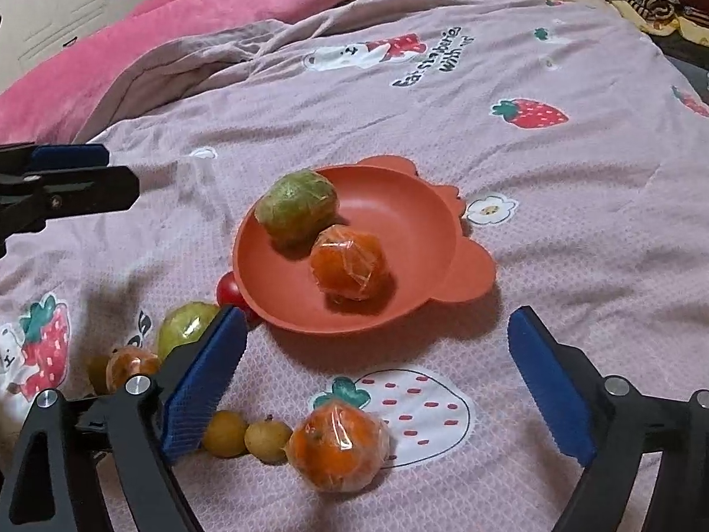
**Assuming the lens faces south, is the green pear-like fruit at pixel <186, 327> west or east of the wrapped orange at pixel <349, 262>?**
east

**If the image were flipped horizontally, which would be further left, the wrapped orange at pixel <349, 262> or the green pear-like fruit at pixel <186, 327>?**
the wrapped orange

**Starting from the centre of the picture, which direction leads away from the red tomato at pixel <229, 290>, right or left?**
right

**Sorting by position in the frame with the highest in the image listed first, which of the green wrapped fruit at pixel <297, 206> or the green pear-like fruit at pixel <186, 327> comes first?**
the green wrapped fruit

